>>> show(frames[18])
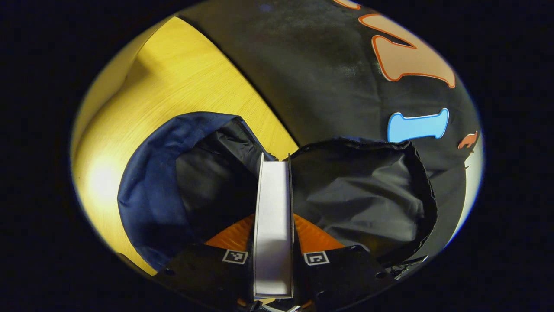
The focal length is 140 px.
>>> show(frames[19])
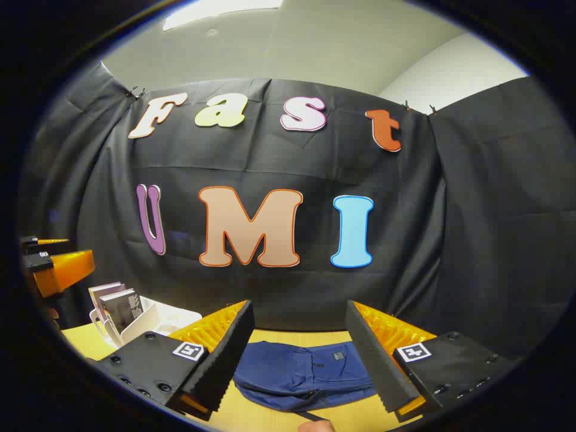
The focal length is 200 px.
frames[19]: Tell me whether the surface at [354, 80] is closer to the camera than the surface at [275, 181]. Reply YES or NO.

NO

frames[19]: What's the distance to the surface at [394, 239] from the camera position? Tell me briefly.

I'd estimate 25.7 in.

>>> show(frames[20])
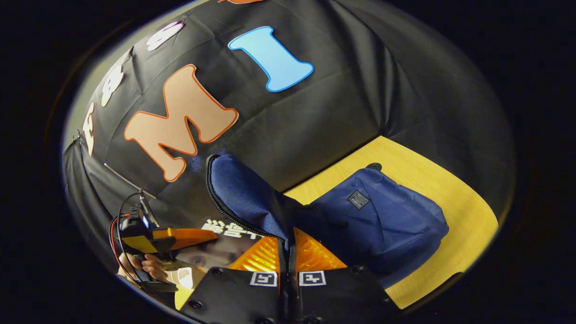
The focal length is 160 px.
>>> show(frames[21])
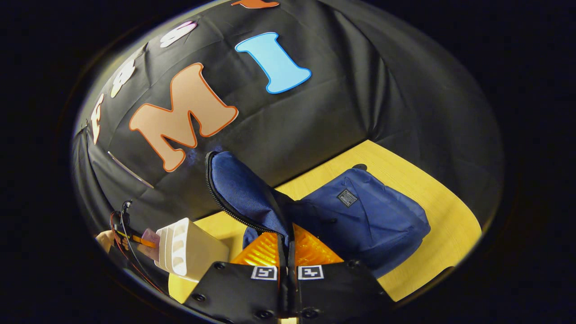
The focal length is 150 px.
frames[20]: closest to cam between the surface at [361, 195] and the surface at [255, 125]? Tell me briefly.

The surface at [361, 195] is in front.

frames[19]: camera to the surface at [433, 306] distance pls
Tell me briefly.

The depth is 22.0 in.

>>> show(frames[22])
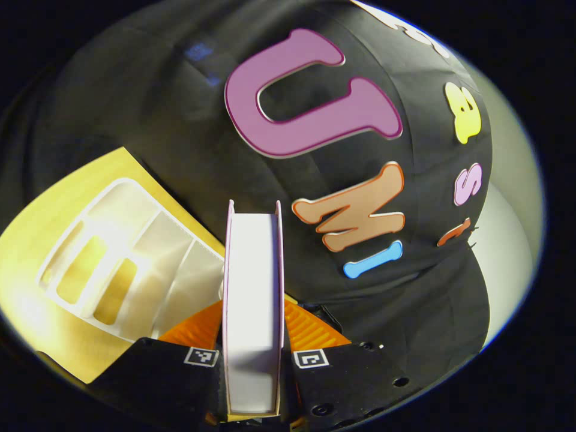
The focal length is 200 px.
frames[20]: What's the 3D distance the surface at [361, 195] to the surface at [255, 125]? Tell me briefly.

Just about 13.8 in.

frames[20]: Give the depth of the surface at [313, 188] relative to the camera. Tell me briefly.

Estimated at 19.4 in.

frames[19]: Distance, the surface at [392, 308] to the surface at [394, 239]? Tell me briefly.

Roughly 13.7 in.

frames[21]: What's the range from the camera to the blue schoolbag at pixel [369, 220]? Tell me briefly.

The blue schoolbag at pixel [369, 220] sits about 9.7 in away.

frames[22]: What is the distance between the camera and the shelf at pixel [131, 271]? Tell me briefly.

11.4 in from the camera.

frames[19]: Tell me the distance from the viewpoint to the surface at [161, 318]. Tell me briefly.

About 15.5 in.

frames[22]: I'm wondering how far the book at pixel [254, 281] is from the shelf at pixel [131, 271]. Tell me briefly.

The distance is about 14.5 in.

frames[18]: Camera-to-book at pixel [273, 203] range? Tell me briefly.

Close to 5.0 in.

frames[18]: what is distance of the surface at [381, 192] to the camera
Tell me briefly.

4.3 in, roughly.

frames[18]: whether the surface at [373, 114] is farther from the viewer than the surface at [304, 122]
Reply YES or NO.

NO

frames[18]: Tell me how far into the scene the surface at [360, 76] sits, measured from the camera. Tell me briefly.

Somewhere near 7.2 in.

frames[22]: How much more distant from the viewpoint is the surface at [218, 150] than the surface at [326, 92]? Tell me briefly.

Around 4.1 in, I think.

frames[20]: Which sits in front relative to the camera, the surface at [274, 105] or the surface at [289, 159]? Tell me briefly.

The surface at [274, 105] sits closer.

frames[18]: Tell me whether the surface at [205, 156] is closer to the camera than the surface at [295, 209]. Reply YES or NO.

NO

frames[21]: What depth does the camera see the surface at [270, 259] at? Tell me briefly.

It's 3.1 in away.

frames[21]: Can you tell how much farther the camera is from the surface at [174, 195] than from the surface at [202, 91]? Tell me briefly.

6.6 in.

